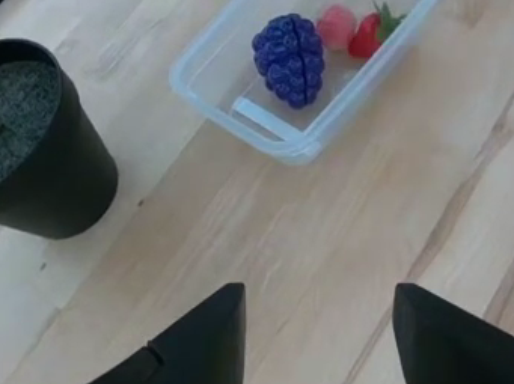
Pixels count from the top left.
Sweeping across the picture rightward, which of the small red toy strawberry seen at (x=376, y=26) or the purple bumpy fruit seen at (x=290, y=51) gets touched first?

the purple bumpy fruit

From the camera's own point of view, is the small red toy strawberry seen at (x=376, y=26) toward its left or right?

right

